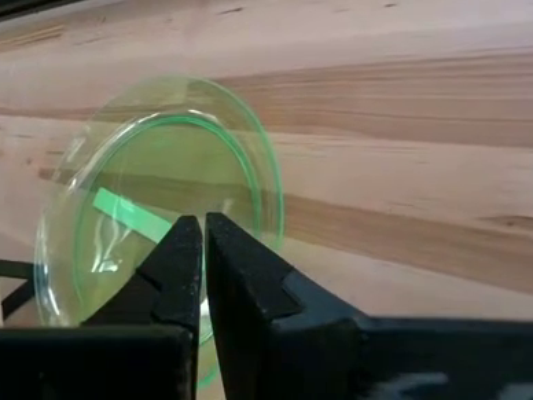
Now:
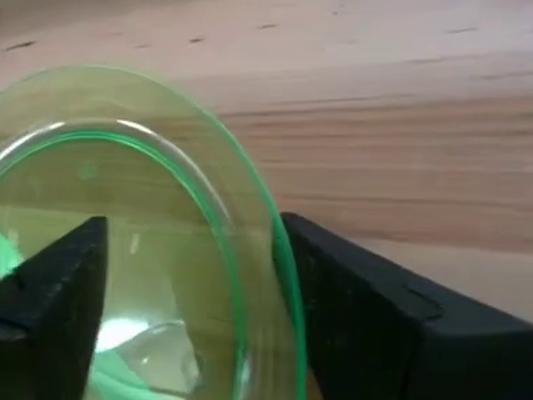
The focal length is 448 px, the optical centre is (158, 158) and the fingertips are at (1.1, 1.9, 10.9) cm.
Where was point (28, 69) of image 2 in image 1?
[236, 30]
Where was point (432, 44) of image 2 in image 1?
out of view
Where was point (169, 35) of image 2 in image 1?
[365, 1]
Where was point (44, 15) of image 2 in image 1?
out of view
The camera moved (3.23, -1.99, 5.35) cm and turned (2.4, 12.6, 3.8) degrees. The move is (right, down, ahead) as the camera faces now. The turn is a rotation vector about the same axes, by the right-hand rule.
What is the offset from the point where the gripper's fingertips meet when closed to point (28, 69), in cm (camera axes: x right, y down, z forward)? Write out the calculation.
Match in image 1: (236, 30)
Lens distortion: small
Without the rotation = (236, 30) rotated by (-2.4, -12.6, -3.8) degrees = (129, 50)
Disparity in x = 129 - 28 = 101 px
Pixels from centre = 129 - 158 = -29 px
Depth = (focal length * move right - pixels from centre * move ahead) / disparity = (448 * 3.23 - (-29) * 5.35) / 101 = (1447.04 - (-155.15)) / 101 = 1602.19 / 101 = 15.9 cm
Right of the camera = (x - centre x) * depth / focal length = (28 - 158) * 15.9 / 448 = -4.6 cm
Down from the camera = (y - centre y) * depth / focal length = (69 - 158) * 15.9 / 448 = -3.2 cm
From the fingertips = (right, down, depth) - fingertips = (-4.6, -3.2, 15.9) - (1.1, 1.9, 10.9) = (-5.7, -5.1, 5.0) cm
Between the fingers? no
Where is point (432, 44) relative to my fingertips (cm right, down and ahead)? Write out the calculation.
Match in image 1: out of view, so can't triangulate
Depth: about 9.5 cm
Right of the camera = (x - centre x) * depth / focal length = (432 - 158) * 9.5 / 448 = 5.8 cm
Down from the camera = (y - centre y) * depth / focal length = (44 - 158) * 9.5 / 448 = -2.4 cm
From the fingertips = (right, down, depth) - fingertips = (5.8, -2.4, 9.5) - (1.1, 1.9, 10.9) = (4.7, -4.3, -1.4) cm
Between the fingers? no
